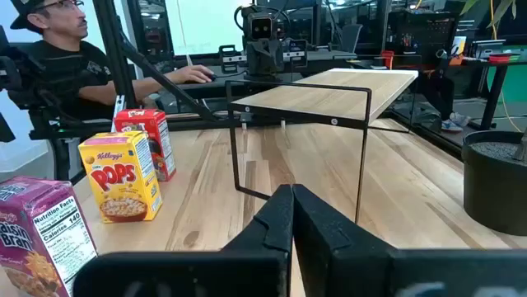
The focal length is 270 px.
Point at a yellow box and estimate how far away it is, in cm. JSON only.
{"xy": [116, 156], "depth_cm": 34.2}
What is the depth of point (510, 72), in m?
3.043
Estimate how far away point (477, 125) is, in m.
2.962
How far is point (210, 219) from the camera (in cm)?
38.1
